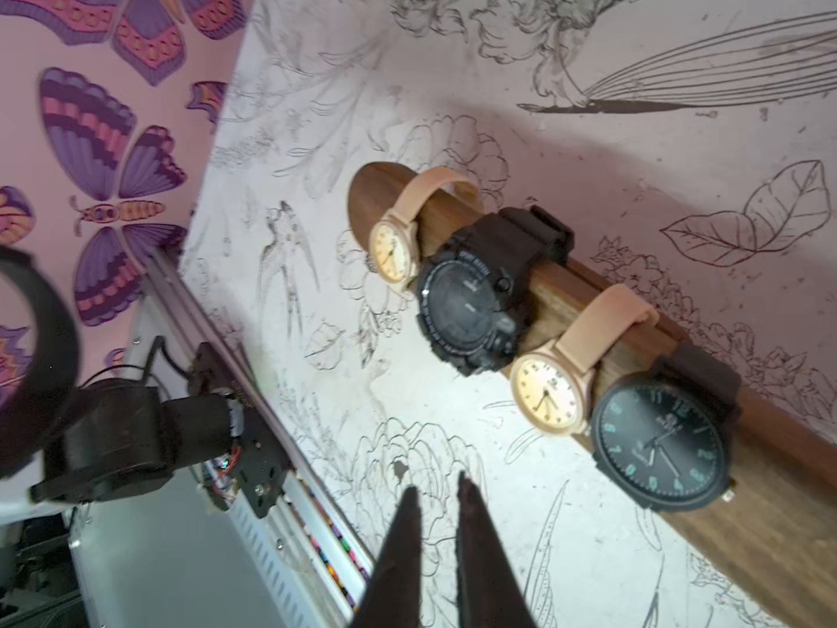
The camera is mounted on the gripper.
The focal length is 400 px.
Operator: is the black watch near (x=472, y=282) less than 0.076 meters across
Robot: Yes.
Operator: left or right: which way must the tan watch near (x=550, y=372) shift to be centred horizontally in the frame?
Robot: left
Operator: the spot where the black watch near (x=472, y=282) is: what camera-relative move (left/right, up/down, forward/back) gets the tan watch near (x=550, y=372) there? Give it in m. A rough figure will do. Use signs: + is left and down and forward.
Robot: (0.03, -0.03, 0.01)
